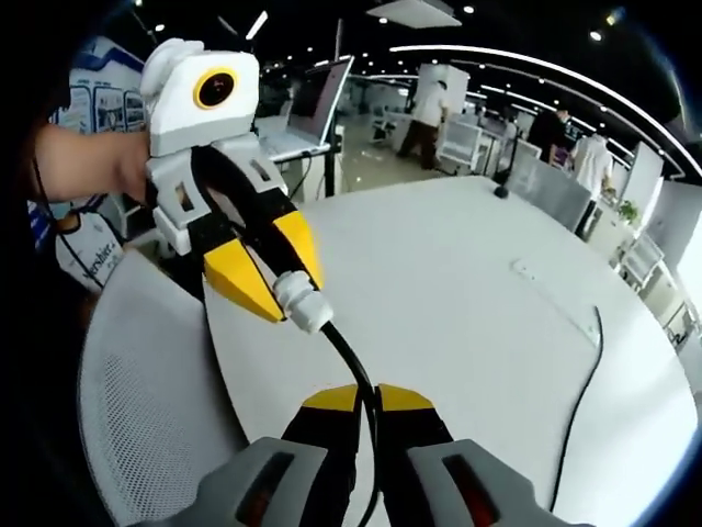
Query: Report the depth value at the spot at <210, 182>.
Result: Around 135 mm.
Query: what depth is the spot at <289, 367> at
Result: It's about 266 mm away.
Query: Is the spot at <477, 192> further back in the scene than the spot at <383, 126>?
Result: No
Query: The spot at <383, 126> and the spot at <183, 147>: distance?
Result: roughly 4351 mm
